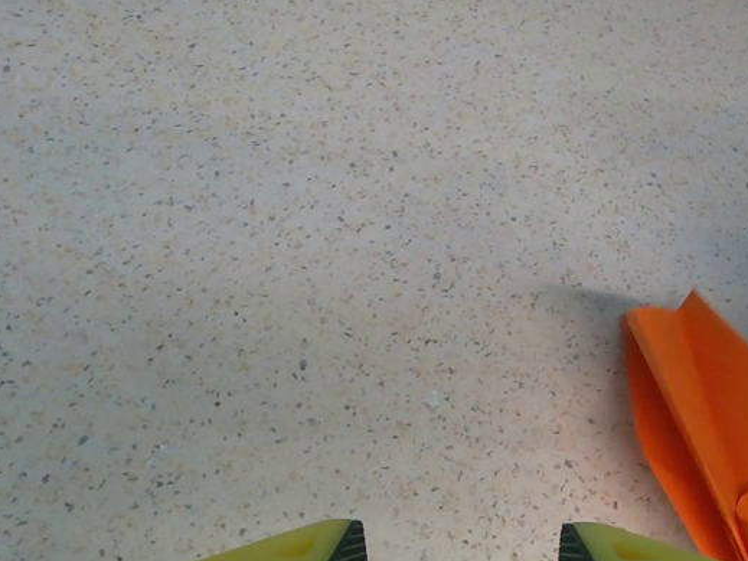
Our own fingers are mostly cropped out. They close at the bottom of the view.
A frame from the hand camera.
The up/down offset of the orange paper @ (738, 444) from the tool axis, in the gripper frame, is 8.6 centimeters down.
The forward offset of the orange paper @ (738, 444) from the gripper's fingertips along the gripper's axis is 14.2 centimeters.
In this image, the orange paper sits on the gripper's right.
